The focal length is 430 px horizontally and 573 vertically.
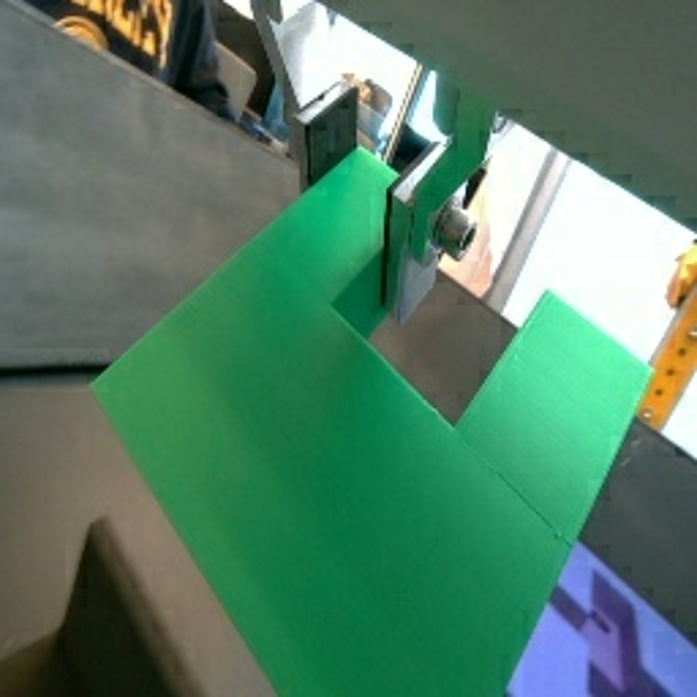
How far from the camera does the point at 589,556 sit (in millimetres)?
370

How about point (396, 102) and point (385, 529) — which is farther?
point (396, 102)

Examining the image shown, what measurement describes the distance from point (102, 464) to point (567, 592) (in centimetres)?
31.9

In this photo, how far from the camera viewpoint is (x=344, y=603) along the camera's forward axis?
84 mm

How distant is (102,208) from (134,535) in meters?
0.203

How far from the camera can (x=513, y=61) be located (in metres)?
0.064

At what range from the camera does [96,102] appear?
34.5cm

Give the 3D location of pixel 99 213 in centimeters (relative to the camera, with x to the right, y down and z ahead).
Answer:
(-18.7, -7.8, 32.7)

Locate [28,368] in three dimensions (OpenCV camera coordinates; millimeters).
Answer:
(-200, 10, 270)

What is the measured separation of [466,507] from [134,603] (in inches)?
4.67

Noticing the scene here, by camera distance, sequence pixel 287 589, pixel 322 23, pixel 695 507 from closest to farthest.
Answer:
pixel 287 589, pixel 322 23, pixel 695 507

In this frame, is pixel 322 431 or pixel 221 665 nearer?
pixel 322 431

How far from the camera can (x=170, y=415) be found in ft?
0.330

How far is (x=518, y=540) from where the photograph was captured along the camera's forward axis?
89 millimetres

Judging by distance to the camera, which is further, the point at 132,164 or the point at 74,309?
the point at 132,164

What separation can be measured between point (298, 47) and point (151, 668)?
152 mm

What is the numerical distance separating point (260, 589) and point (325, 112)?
100mm

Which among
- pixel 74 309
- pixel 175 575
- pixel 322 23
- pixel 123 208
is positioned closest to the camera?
pixel 322 23

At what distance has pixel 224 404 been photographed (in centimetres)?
10.2

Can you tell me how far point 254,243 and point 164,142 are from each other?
331mm

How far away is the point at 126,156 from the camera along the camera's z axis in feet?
1.178

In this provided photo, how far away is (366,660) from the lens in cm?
8.0

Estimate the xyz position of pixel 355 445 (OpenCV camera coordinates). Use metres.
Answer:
(0.003, 0.017, 0.098)
